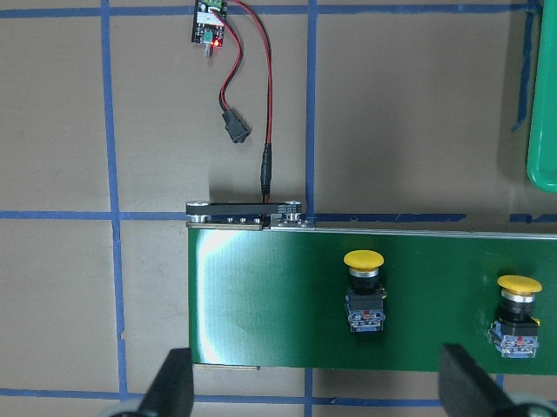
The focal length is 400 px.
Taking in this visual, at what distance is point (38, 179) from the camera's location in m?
0.496

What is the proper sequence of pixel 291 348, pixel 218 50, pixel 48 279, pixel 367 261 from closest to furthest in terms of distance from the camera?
1. pixel 367 261
2. pixel 291 348
3. pixel 218 50
4. pixel 48 279

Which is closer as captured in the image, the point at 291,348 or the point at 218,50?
the point at 291,348

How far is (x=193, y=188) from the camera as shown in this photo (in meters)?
0.490

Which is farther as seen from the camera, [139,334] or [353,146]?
[139,334]

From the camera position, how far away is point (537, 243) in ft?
1.355

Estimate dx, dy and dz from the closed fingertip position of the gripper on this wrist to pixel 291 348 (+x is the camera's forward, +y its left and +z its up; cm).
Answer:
(27.3, 0.1, -9.2)

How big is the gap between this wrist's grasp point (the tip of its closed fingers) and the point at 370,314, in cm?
26.2

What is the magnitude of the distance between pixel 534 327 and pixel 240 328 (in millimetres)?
296

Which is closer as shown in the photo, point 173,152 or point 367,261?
point 367,261

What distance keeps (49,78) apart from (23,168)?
11.4 centimetres

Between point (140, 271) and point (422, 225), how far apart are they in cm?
35.1

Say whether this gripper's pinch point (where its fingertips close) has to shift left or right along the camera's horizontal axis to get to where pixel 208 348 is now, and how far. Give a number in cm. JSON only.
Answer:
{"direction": "left", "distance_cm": 9.1}

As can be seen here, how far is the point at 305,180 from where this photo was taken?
1.586 ft

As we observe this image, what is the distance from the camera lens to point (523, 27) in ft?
1.490

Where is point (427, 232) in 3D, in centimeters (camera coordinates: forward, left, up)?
(42.2, -15.4, -2.3)

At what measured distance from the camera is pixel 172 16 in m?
0.466

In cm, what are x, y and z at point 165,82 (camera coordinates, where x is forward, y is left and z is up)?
(47.5, 13.6, 15.1)

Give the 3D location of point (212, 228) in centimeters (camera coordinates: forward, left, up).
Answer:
(42.2, 7.1, -2.0)

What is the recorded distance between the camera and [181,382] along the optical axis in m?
0.130

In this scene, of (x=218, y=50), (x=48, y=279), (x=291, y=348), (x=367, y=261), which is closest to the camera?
(x=367, y=261)

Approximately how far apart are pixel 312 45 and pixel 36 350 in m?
0.518

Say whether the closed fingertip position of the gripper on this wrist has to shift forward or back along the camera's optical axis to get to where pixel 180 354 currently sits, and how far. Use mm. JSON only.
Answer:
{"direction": "back", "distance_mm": 22}

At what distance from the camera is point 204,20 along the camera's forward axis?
457 mm

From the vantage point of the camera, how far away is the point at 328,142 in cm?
47.7

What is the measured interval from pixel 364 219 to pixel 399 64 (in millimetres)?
184

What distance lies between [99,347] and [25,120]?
0.299m
